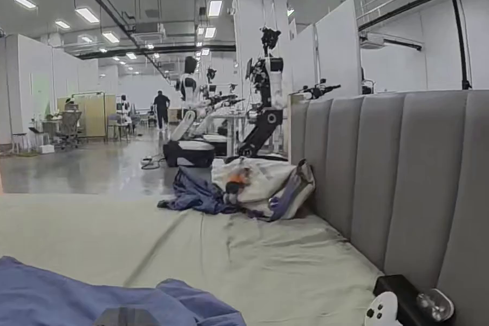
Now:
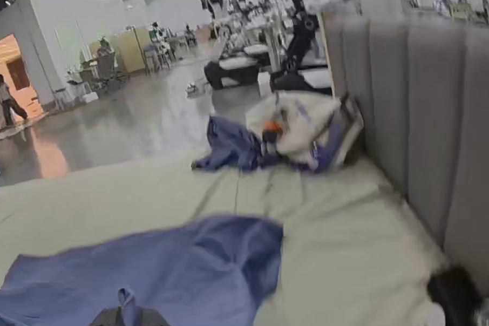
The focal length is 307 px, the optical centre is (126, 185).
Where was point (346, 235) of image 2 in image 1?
[300, 258]
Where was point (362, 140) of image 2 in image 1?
[312, 200]
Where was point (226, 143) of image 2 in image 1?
[192, 191]
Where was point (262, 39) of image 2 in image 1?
[221, 131]
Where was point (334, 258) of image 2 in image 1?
[292, 271]
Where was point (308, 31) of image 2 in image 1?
[269, 124]
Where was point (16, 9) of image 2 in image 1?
[1, 45]
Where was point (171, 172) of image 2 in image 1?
[138, 207]
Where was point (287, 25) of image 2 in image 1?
[251, 115]
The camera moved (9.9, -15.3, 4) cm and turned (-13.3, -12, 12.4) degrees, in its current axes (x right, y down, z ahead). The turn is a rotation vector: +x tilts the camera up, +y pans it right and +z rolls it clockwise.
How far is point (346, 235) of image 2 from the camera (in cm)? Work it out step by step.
In image 1: (300, 258)
Lens distortion: too large to triangulate
Depth ≈ 45.2 cm
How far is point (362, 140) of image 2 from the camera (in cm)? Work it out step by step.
In image 1: (312, 200)
Lens distortion: too large to triangulate
Depth ≈ 62.3 cm
